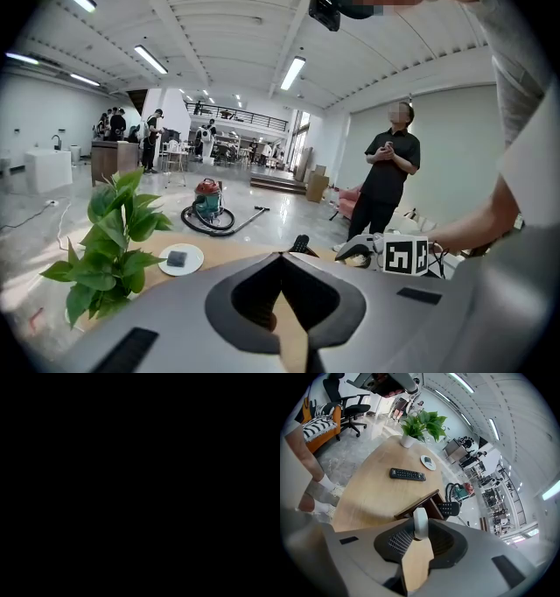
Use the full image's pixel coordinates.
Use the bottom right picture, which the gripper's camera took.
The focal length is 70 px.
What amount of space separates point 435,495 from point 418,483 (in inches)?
5.76

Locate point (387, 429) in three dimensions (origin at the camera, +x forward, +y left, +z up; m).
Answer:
(1.208, 0.799, 1.348)

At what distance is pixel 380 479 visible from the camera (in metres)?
0.25

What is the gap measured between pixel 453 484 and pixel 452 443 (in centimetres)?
184.1

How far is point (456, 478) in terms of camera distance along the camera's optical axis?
6.968 feet

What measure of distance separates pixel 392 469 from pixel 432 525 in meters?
0.28

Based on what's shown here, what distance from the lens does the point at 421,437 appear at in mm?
383

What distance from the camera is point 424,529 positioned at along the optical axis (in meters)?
0.09

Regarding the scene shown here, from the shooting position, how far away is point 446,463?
7.256 feet

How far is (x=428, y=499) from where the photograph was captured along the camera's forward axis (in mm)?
196

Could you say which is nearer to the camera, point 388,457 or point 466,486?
point 388,457

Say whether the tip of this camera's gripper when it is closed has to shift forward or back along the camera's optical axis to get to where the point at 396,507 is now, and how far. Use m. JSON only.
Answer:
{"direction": "forward", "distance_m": 0.134}

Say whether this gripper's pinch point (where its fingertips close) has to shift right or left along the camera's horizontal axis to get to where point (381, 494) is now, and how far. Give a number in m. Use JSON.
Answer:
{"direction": "left", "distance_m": 0.144}

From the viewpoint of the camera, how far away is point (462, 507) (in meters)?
1.51

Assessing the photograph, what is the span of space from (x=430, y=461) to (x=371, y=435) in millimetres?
1261

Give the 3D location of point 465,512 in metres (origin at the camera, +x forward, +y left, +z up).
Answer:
(1.477, -1.166, -0.720)

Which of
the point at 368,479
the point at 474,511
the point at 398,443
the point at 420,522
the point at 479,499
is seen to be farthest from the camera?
the point at 479,499

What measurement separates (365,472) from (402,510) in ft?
0.71

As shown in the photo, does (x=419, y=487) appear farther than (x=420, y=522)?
Yes

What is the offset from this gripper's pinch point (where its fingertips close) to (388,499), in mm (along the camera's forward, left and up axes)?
(130, 119, 0)

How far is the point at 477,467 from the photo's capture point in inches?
74.79

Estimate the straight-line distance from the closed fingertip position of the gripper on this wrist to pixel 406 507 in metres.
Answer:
0.15

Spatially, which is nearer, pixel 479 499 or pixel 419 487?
pixel 419 487

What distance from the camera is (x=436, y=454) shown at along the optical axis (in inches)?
79.58

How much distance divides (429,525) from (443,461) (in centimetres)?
235.2

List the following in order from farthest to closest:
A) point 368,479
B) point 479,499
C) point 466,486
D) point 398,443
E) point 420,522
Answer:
1. point 479,499
2. point 466,486
3. point 398,443
4. point 368,479
5. point 420,522

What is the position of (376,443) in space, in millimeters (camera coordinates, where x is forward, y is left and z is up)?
(871, 737, 708)
